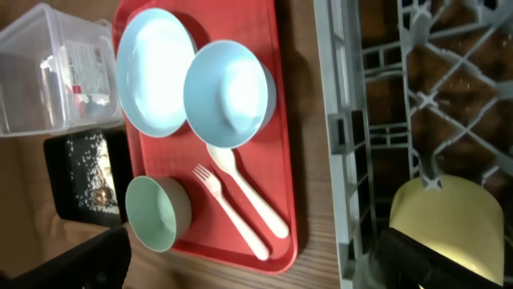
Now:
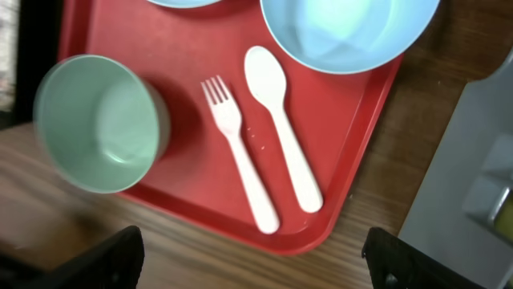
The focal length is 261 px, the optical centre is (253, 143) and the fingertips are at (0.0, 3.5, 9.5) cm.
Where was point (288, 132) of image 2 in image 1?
[245, 185]
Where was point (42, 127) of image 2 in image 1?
[129, 222]
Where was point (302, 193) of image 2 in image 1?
[273, 225]
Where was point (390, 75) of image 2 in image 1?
[284, 123]
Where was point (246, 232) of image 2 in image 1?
[251, 262]
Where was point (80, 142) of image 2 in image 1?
[151, 224]
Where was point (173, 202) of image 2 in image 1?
[207, 250]
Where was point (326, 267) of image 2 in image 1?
[317, 280]
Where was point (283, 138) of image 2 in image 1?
[244, 190]
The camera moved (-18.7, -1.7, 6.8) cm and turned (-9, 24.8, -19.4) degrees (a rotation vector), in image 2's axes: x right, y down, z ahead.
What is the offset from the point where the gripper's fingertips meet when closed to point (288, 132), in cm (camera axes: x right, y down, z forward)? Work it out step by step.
In image 1: (245, 185)
Lens distortion: small
Without the rotation = (245, 185) rotated by (9, -24.8, 19.4) degrees = (117, 120)
Shift in x = 117 - 288 = -171 px
Pixels from centre = 117 - 253 = -136 px
Depth = (focal length · move right - pixels from centre · move ahead) / shift = (261 · (-18.7) - (-136) · 6.8) / (-171) = (-4880.7 - (-924.8)) / (-171) = -3955.9 / (-171) = 23.1 cm
Right of the camera ≈ 3.0 cm
Down from the camera ≈ -1.1 cm
Offset = (right, down, depth) - fingertips = (3.0, -1.1, 23.1) - (0.0, 3.5, 9.5) = (3.0, -4.6, 13.6) cm
Is that point where the fingertips would close? no
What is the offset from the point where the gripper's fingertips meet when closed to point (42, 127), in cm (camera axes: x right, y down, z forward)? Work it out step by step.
In image 1: (129, 222)
Lens distortion: small
Without the rotation = (129, 222) rotated by (9, -24.8, 19.4) degrees = (-75, 116)
Shift in x = -75 - 42 = -117 px
Pixels from centre = -75 - 253 = -328 px
Depth = (focal length · move right - pixels from centre · move ahead) / shift = (261 · (-18.7) - (-328) · 6.8) / (-117) = (-4880.7 - (-2230.4)) / (-117) = -2650.3 / (-117) = 22.7 cm
Right of the camera ≈ -18.6 cm
Down from the camera ≈ -1.5 cm
Offset = (right, down, depth) - fingertips = (-18.6, -1.5, 22.7) - (0.0, 3.5, 9.5) = (-18.6, -5.0, 13.2) cm
Is that point where the fingertips would close? no
